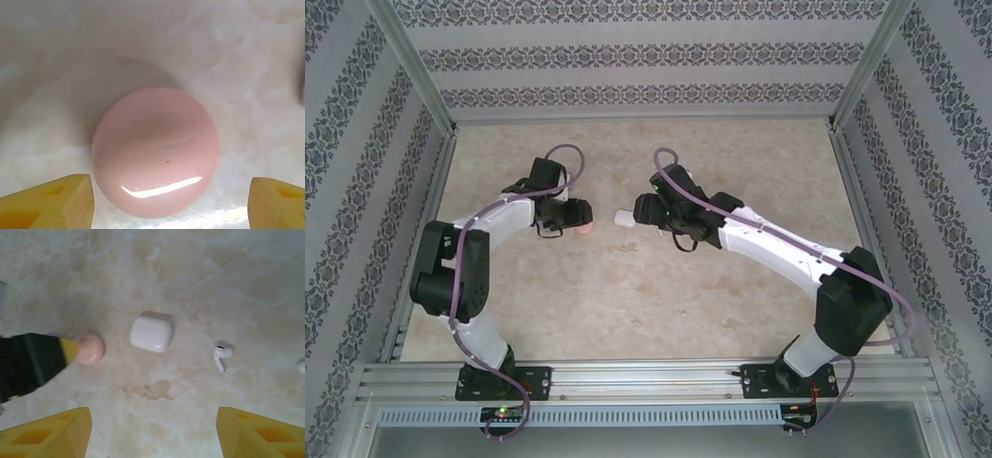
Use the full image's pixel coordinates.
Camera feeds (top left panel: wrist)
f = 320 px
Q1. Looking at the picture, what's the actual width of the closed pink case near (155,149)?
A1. approx. 4.9 centimetres

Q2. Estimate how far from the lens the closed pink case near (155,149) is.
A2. approx. 11.4 centimetres

